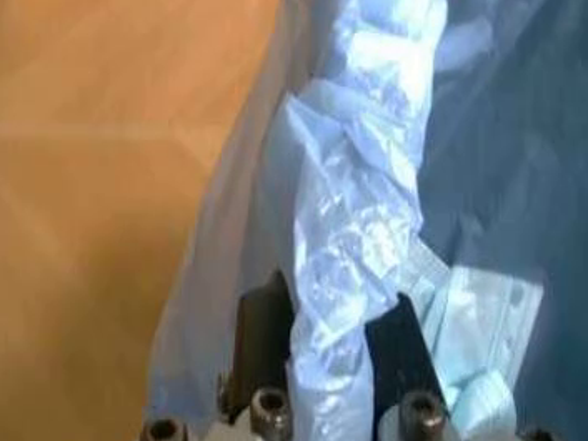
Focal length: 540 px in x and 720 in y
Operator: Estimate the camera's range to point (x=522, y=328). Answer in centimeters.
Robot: about 24.9 centimeters
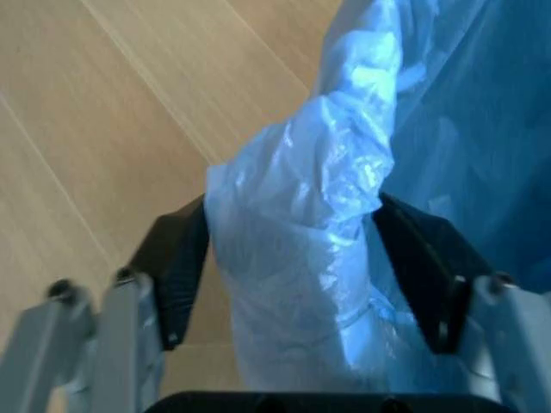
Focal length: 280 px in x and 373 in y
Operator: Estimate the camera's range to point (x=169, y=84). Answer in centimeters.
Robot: about 36.4 centimeters
